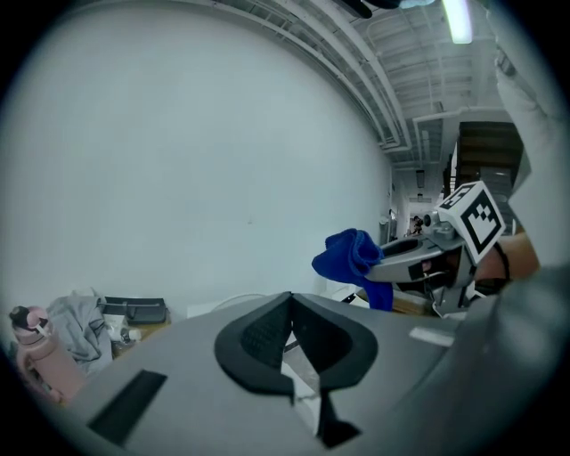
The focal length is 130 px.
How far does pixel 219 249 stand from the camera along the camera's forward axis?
0.578 meters

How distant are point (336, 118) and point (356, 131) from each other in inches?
18.44

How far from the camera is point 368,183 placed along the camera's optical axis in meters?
1.529

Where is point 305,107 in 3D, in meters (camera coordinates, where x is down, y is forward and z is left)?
(-0.915, 0.815, -0.149)

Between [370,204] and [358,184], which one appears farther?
[370,204]

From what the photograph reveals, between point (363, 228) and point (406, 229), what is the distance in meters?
4.710

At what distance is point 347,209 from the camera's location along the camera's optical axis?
1.217 m

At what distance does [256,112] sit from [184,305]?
1057mm

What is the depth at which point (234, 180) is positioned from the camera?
1.951 ft

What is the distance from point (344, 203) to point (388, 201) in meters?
1.877

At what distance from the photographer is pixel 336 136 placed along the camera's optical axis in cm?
105.3

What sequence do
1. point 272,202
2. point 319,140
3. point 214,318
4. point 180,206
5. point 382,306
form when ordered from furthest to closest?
point 319,140 > point 272,202 > point 180,206 > point 382,306 > point 214,318

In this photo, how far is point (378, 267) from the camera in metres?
0.143

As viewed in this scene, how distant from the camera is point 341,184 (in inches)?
44.43

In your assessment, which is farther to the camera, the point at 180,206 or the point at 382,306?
the point at 180,206

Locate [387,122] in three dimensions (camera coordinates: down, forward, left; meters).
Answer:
(-1.474, 1.322, -1.419)

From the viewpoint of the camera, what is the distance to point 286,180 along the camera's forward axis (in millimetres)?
770

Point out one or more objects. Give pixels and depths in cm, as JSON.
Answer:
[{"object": "cloth", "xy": [352, 253], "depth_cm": 15.3}]
